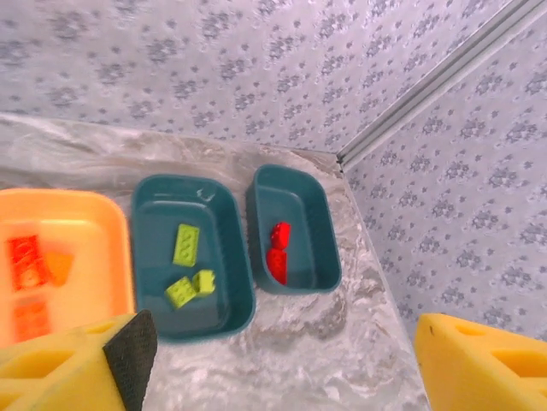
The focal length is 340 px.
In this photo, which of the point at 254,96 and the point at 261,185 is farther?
the point at 261,185

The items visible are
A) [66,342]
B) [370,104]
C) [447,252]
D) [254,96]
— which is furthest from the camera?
[370,104]

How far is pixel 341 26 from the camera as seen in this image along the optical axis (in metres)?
0.538

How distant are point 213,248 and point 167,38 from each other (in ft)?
1.065

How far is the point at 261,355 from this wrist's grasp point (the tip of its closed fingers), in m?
0.475

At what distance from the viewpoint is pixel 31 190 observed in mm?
398

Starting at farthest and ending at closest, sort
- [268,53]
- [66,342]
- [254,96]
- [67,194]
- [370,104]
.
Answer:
[370,104]
[254,96]
[268,53]
[67,194]
[66,342]

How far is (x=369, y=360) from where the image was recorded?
0.628 metres

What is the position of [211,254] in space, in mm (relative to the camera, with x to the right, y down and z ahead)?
(-109, 80, 555)

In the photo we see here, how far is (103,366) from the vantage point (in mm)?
72

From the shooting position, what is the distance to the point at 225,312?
520mm

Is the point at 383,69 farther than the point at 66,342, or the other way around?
the point at 383,69

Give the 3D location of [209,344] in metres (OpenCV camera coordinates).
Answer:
(-0.099, 0.202, 0.488)

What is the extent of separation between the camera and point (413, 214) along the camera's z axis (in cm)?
77.8

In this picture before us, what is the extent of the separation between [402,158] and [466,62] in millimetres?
235

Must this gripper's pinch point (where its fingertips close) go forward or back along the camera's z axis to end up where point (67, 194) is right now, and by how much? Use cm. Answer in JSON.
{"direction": "forward", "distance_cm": 32.6}

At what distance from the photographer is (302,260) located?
0.649 meters

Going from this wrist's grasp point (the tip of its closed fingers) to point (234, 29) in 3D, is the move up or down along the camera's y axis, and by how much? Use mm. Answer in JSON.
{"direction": "up", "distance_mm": 294}

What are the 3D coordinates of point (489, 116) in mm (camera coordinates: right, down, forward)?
(411, -173, 645)

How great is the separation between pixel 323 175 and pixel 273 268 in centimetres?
31.8

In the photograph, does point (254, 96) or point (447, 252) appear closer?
point (254, 96)

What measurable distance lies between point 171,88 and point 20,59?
20.0 cm

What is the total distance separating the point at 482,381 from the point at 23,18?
544 millimetres

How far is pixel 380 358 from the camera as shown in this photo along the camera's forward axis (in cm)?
64.5

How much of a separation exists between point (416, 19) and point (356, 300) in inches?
20.83

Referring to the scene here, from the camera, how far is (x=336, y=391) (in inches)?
22.08

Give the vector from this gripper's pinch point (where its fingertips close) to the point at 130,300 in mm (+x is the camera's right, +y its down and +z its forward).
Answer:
(-178, 78, 306)
